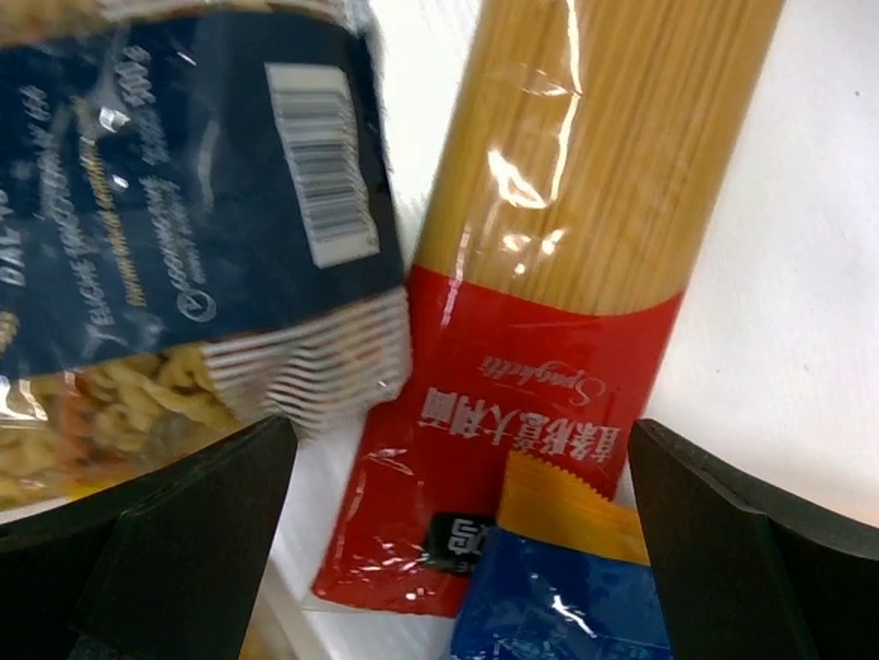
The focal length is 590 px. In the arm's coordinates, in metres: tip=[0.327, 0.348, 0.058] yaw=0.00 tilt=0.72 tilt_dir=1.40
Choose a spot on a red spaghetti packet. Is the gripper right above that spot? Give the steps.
Red spaghetti packet: at (537, 379)
Where the gripper would land: (454, 417)
Offset right in the picture ≈ 0.023 m
Offset up in the picture ≈ 0.010 m
Picture right, in the arm's axes = (cos(yaw), sin(yaw)) = (cos(0.00), sin(0.00)) = (1.000, 0.000)
Picture up, in the arm's axes = (-sin(yaw), cos(yaw)) = (0.000, 1.000)
Move = offset right * picture right + offset up * picture up = 0.023 * (1.000, 0.000) + 0.010 * (0.000, 1.000) = (0.023, 0.010) m
New position = tip + move = (0.327, 0.348) + (0.023, 0.010) = (0.350, 0.358) m
Distance to move = sqrt(0.023^2 + 0.010^2) = 0.025 m
Lined up (within 0.02 m)? 0.025 >= 0.02, so no
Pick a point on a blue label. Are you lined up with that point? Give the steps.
Blue label: at (190, 187)
Where the gripper would land: (454, 417)
Offset right in the picture ≈ -0.054 m
Offset up in the picture ≈ 0.057 m
Picture right, in the arm's axes = (cos(yaw), sin(yaw)) = (cos(0.00), sin(0.00)) = (1.000, 0.000)
Picture up, in the arm's axes = (-sin(yaw), cos(yaw)) = (0.000, 1.000)
Move = offset right * picture right + offset up * picture up = -0.054 * (1.000, 0.000) + 0.057 * (0.000, 1.000) = (-0.054, 0.057) m
New position = tip + move = (0.327, 0.348) + (-0.054, 0.057) = (0.273, 0.405) m
Distance to move = sqrt((-0.054)^2 + 0.057^2) = 0.079 m
Lined up (within 0.02 m)? 0.079 >= 0.02, so no
